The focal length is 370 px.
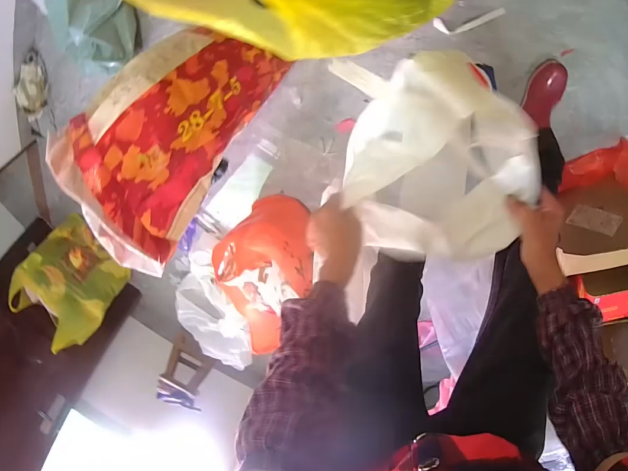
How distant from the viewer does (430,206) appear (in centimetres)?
50.7

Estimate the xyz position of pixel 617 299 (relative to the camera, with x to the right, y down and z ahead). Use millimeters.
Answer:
(602, 146, 541)

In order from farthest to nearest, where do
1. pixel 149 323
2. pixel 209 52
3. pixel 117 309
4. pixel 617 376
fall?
pixel 149 323
pixel 117 309
pixel 209 52
pixel 617 376

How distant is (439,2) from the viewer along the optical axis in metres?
0.300

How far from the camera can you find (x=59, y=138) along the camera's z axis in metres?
0.488

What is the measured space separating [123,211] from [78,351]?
1513mm

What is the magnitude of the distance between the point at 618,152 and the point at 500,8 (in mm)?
446

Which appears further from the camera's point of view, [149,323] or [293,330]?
[149,323]

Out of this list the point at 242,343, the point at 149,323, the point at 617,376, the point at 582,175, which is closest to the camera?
the point at 617,376

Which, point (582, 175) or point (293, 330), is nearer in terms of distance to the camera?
point (293, 330)

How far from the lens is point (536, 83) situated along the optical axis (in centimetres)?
62.4

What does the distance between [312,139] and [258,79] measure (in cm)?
26.7

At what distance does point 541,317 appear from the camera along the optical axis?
0.374m

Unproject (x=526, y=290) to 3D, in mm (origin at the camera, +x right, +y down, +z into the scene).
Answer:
(302, 84, 460)

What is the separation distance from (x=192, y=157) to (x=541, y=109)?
70.9 centimetres

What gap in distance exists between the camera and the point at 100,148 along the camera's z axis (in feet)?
1.621

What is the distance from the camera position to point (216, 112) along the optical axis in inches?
25.81

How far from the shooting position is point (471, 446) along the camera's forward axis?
21.9 centimetres

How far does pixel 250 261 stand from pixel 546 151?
2.448ft

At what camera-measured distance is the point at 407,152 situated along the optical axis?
1.633 ft

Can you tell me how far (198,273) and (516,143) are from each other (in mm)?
1351

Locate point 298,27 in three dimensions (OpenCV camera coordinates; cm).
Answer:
(-1.4, -13.8, 21.6)
